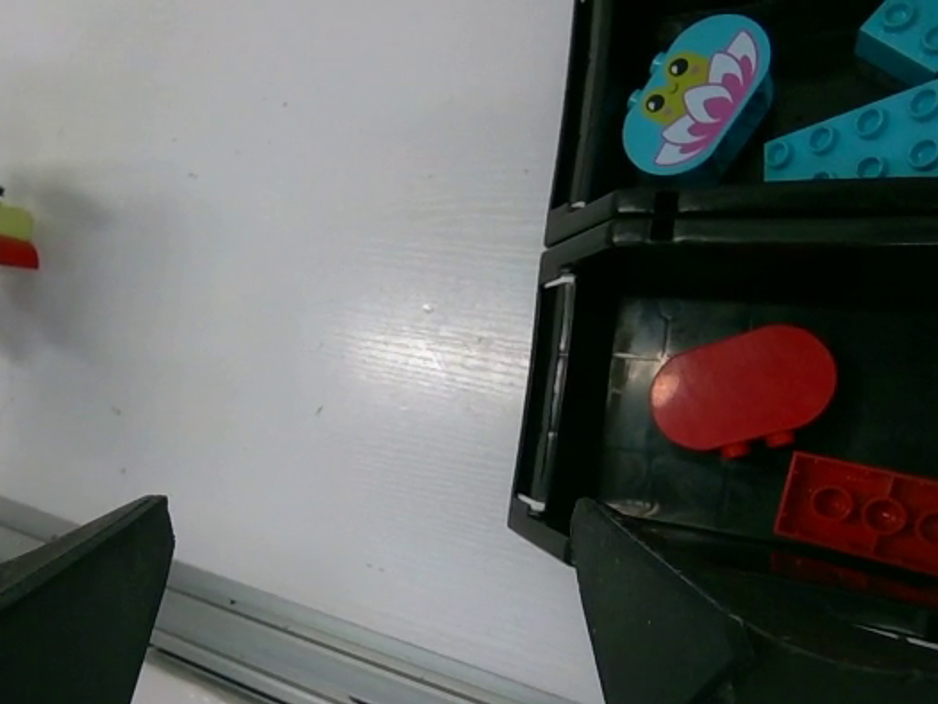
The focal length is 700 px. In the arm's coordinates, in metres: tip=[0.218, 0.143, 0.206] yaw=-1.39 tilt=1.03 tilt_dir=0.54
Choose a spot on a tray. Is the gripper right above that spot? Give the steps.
Tray: at (560, 342)
Spot straight below the gripper: (599, 489)
Error right in the picture ≈ -0.004 m
Error up in the picture ≈ 0.060 m
Picture right, in the arm's axes = (cos(yaw), sin(yaw)) = (cos(-1.39), sin(-1.39)) = (0.180, -0.984)
Picture up, in the arm's axes = (-sin(yaw), cos(yaw)) = (0.984, 0.180)
Move = error right · picture right + error up · picture up = -0.004 · (0.180, -0.984) + 0.060 · (0.984, 0.180) = (0.058, 0.015) m
Target = tip + move = (0.218, 0.143) + (0.058, 0.015) = (0.276, 0.158) m
Distance to move = √(0.058² + 0.015²) = 0.060 m
Lined up (within 0.02 m)? 0.060 ≥ 0.02, so no
